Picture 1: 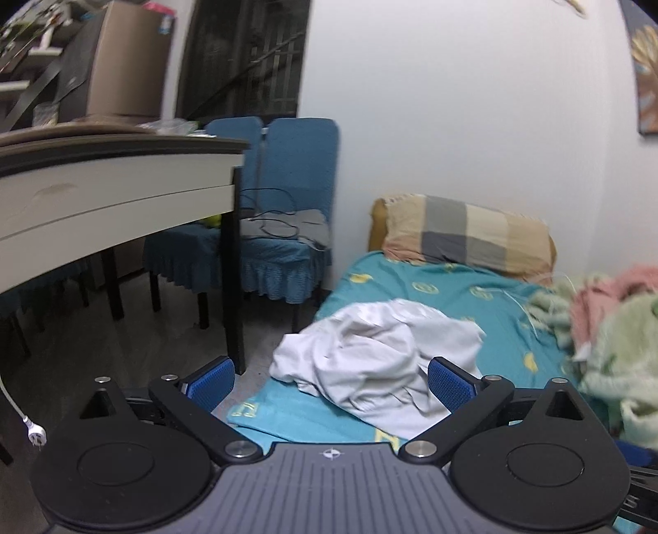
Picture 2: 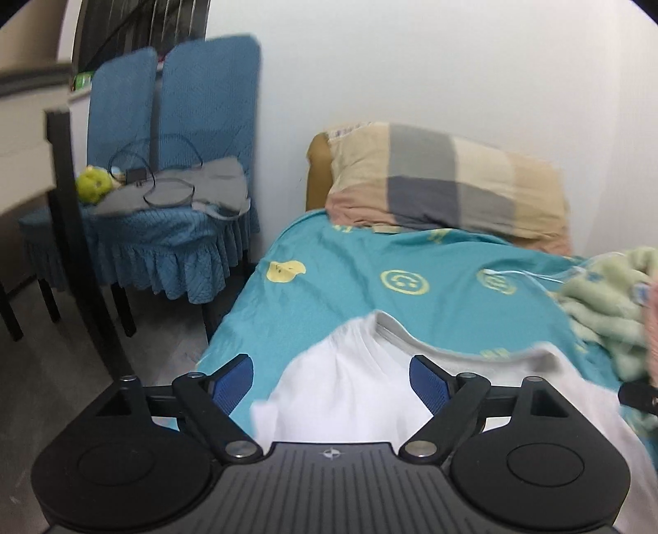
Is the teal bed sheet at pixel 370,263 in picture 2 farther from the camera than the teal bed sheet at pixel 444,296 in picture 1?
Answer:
no
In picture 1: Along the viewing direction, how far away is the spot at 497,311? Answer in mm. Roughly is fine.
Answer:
approximately 741mm
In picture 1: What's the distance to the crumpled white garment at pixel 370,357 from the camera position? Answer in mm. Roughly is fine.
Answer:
approximately 389mm
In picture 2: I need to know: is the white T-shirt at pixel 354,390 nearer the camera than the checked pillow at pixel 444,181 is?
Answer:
yes
